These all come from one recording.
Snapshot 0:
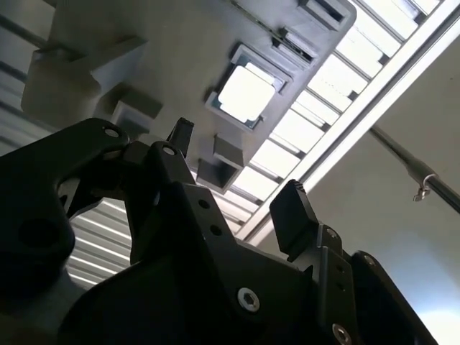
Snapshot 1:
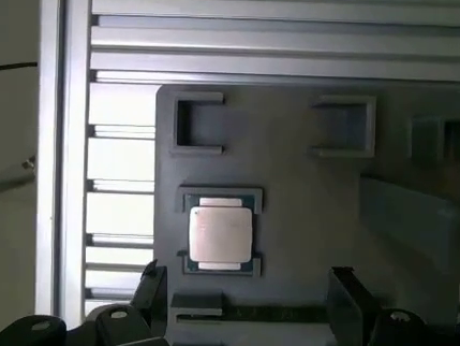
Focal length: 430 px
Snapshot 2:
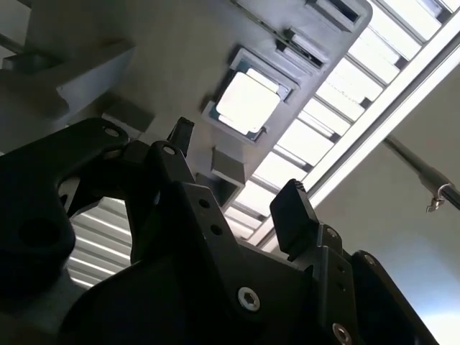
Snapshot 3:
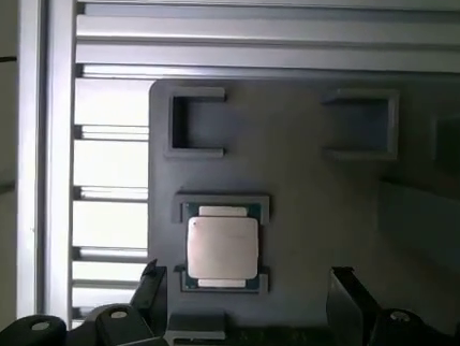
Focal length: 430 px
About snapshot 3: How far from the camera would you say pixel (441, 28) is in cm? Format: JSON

{"estimate_cm": 26.7}

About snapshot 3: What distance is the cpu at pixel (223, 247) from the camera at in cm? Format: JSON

{"estimate_cm": 25.5}

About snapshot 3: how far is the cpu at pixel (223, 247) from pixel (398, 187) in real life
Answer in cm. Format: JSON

{"estimate_cm": 10.5}

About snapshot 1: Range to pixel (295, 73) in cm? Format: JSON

{"estimate_cm": 30.0}

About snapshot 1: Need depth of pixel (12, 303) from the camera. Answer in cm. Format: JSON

{"estimate_cm": 116.7}

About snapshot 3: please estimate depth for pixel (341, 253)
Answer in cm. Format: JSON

{"estimate_cm": 27.2}

